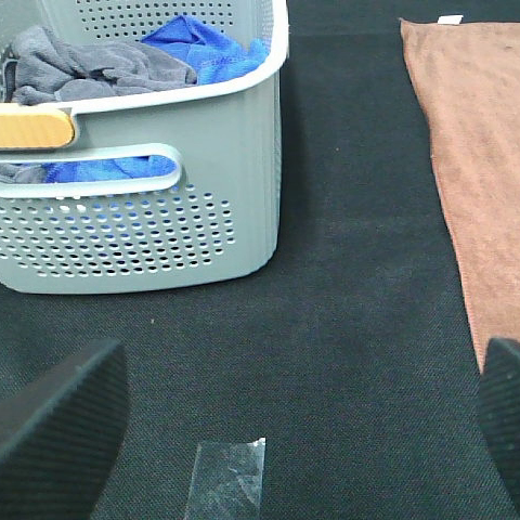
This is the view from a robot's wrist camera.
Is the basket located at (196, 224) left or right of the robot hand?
left

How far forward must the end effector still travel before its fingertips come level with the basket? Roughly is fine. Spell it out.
two hundred fifty millimetres

